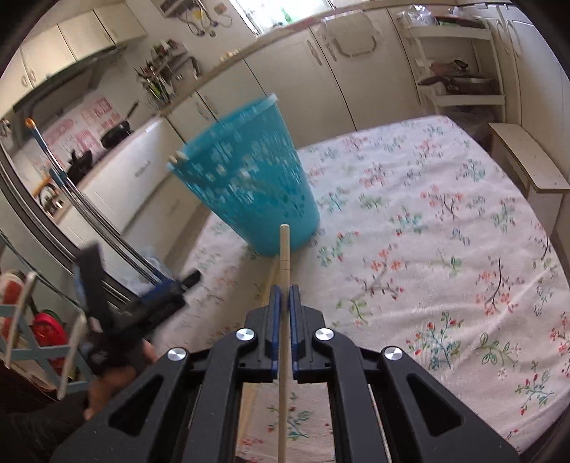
Measured in 3D, the distance from the counter near (239, 56) to the wooden chopstick near (284, 249) is 115.4 cm.
When the teal basket near (249, 185) and the counter near (239, 56) are compared by distance to the camera, the closer is the teal basket.
The estimated distance from the point at (200, 254) to the teal basket near (249, 185) is 20.7 cm.
Looking through the camera, the wooden chopstick near (284, 249) is about 14.4 cm away.
For the point at (269, 88) versus the point at (336, 246), closer to the camera is the point at (336, 246).
